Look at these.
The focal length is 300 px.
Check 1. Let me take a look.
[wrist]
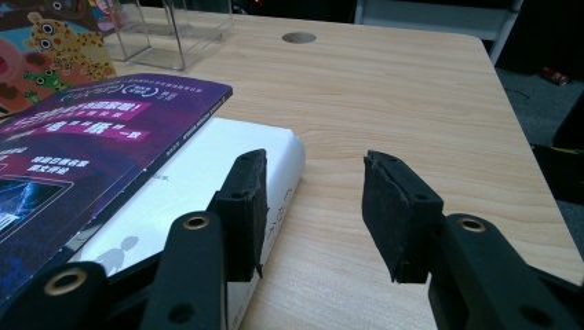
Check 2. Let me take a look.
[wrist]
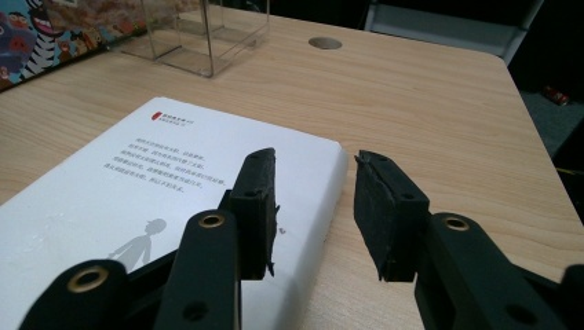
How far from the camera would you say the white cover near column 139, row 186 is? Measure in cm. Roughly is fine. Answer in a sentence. Relative to the camera, the white cover near column 139, row 186 sits at a depth of 16 cm.
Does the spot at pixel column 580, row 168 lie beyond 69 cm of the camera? yes
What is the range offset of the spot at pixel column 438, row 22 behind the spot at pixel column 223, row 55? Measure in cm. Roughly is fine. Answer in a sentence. The spot at pixel column 438, row 22 is farther from the camera than the spot at pixel column 223, row 55 by 127 cm.
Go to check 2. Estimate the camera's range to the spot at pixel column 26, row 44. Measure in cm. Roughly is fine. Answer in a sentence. The z-distance from the camera to the spot at pixel column 26, row 44 is 30 cm.
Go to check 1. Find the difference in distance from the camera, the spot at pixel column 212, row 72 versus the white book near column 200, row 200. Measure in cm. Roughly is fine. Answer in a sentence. The spot at pixel column 212, row 72 sits deeper in the scene than the white book near column 200, row 200, by 20 cm.
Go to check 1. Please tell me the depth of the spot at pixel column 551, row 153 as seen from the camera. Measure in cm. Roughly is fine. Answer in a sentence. The distance between the lens and the spot at pixel column 551, row 153 is 123 cm.
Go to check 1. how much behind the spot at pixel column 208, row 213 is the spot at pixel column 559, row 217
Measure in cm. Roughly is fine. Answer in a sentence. Subtracting the depth of the spot at pixel column 208, row 213 from that of the spot at pixel column 559, row 217 gives 11 cm.
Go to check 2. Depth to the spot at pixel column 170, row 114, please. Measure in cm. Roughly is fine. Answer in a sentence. The depth of the spot at pixel column 170, row 114 is 21 cm.
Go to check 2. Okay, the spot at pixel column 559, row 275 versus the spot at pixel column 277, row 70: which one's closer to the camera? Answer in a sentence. From the camera's viewpoint, the closer of the spot at pixel column 559, row 275 and the spot at pixel column 277, row 70 is the spot at pixel column 559, row 275.
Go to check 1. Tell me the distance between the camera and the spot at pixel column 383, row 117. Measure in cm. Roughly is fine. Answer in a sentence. The camera sees the spot at pixel column 383, row 117 at a depth of 27 cm.
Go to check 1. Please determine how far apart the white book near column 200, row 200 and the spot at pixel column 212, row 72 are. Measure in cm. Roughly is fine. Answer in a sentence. Taking depth into account, the white book near column 200, row 200 and the spot at pixel column 212, row 72 are 24 cm apart.
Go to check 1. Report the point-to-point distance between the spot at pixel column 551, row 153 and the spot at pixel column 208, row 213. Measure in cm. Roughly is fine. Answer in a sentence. The estimated distance from the spot at pixel column 208, row 213 to the spot at pixel column 551, row 153 is 159 cm.
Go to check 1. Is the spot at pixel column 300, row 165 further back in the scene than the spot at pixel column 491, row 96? no
